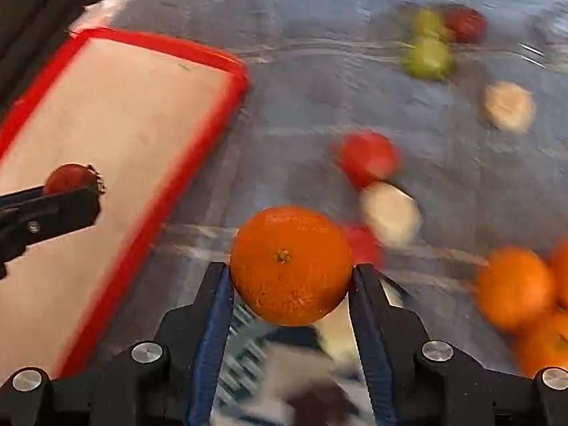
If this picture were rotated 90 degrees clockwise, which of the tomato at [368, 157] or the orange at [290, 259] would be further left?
the orange
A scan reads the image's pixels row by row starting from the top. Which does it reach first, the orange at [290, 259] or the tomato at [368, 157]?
the tomato
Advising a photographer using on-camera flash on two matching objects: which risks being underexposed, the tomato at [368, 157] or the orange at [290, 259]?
the tomato
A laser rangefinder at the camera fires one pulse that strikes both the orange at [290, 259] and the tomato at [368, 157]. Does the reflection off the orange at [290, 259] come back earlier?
yes
